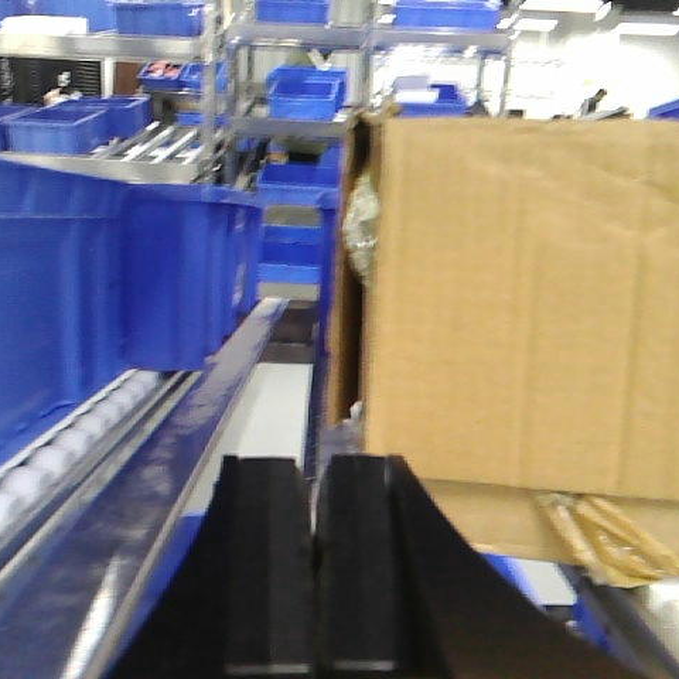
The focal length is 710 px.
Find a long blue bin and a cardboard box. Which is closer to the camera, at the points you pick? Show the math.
Long blue bin: pixel (30, 297), depth ≈ 42.2 cm
Cardboard box: pixel (553, 297), depth ≈ 30.3 cm
Compare the depths: 30.3 < 42.2
Closer to the camera: cardboard box
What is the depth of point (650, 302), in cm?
29.9
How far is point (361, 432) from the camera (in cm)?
33.1
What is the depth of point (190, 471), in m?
0.349
